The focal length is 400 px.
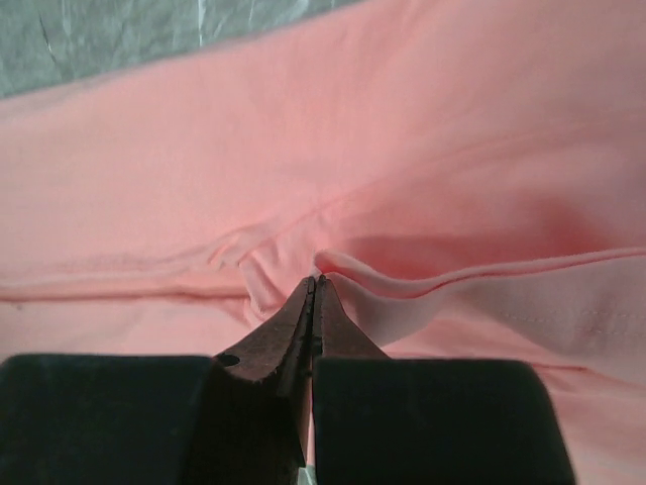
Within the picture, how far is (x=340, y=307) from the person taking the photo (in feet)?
0.374

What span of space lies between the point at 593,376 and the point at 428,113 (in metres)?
0.126

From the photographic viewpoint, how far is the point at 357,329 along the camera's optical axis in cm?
9.7

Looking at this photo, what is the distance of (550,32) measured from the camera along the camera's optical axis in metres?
0.136

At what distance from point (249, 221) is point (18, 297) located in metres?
0.190

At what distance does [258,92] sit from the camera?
0.563 feet

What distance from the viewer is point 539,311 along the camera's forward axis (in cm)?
15.4

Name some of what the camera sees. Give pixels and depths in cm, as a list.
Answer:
- pink cloth [404,132]: 15.8 cm

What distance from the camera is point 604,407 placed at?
16.3 centimetres

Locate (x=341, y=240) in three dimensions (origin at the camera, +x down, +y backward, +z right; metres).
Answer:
(0.000, -0.174, 0.005)

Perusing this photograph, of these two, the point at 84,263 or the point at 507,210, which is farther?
the point at 84,263

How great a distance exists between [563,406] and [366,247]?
0.108 metres

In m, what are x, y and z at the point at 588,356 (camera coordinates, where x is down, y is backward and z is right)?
(0.045, -0.154, 0.101)

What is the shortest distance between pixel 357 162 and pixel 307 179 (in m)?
0.024

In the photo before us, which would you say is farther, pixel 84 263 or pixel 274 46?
pixel 84 263

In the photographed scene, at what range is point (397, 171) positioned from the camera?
16.1 centimetres

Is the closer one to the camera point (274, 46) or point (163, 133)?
point (274, 46)

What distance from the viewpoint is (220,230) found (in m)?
0.195
